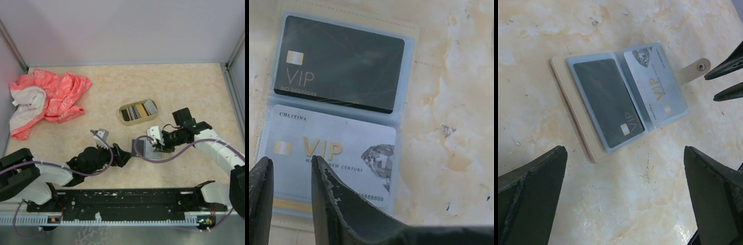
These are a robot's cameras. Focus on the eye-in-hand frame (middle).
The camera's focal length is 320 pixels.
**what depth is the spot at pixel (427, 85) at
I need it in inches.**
~9.9 inches

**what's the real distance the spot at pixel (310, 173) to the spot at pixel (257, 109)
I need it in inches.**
~2.3 inches

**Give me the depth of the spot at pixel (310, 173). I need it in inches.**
~7.9 inches

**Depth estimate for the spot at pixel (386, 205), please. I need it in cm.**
~21.6 centimetres

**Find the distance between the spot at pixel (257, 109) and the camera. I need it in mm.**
~209 millimetres

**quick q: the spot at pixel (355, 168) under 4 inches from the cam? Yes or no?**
no

